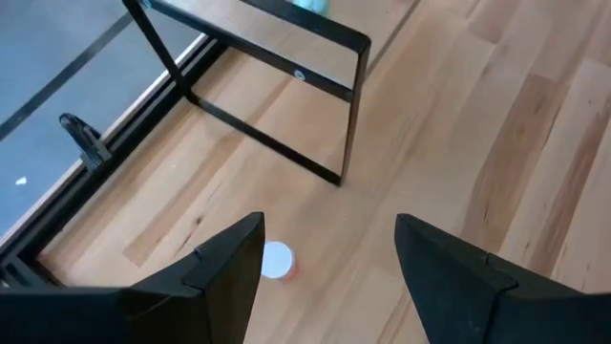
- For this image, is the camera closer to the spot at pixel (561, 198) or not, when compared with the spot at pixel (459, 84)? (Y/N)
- Y
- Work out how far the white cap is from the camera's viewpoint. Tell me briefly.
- Looks like 0.224 metres.
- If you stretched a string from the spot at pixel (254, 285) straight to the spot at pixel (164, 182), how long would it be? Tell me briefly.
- ~0.267 metres
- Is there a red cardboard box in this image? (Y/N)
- N
